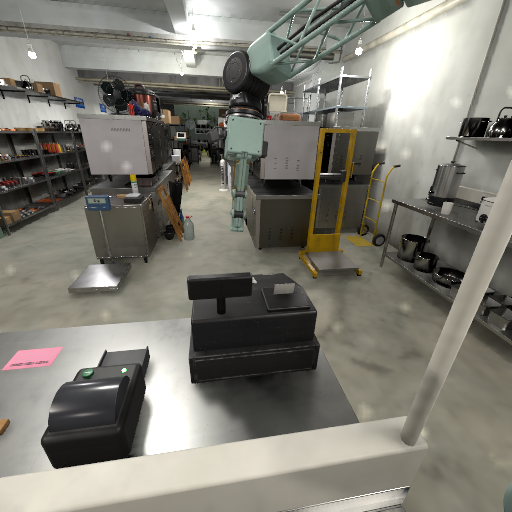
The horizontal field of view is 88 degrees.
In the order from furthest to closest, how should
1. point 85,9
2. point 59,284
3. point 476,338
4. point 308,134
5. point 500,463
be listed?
1. point 85,9
2. point 308,134
3. point 59,284
4. point 476,338
5. point 500,463

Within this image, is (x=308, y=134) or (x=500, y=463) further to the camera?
(x=308, y=134)

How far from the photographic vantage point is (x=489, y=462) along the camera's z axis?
1.340 m

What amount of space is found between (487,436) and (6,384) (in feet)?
7.158

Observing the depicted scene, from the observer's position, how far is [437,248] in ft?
10.374

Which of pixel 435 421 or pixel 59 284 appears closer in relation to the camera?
pixel 435 421

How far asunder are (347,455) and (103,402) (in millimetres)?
462

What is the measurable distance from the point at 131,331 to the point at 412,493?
57.00 inches

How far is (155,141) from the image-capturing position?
3.827 meters

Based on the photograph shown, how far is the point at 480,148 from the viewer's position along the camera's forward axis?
2.608 meters

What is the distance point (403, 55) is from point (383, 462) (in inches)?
185.80

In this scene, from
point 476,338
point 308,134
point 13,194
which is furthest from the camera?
point 13,194

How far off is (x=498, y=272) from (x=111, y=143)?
4403 millimetres

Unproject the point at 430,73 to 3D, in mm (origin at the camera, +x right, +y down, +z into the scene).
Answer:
(2077, -2172, 3151)

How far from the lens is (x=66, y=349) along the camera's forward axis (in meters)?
0.832

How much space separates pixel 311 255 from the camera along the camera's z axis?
328.6cm

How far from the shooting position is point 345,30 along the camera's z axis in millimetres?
4892

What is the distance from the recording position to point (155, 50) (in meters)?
6.609

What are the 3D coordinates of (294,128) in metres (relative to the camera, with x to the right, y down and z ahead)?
(0.467, -1.547, 3.213)

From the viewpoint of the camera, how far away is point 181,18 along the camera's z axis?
154.39 inches

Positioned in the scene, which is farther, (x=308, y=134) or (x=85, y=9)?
(x=85, y=9)

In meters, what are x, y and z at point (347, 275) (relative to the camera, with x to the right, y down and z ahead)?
(1.071, 0.228, 3.099)

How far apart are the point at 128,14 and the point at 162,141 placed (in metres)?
2.091
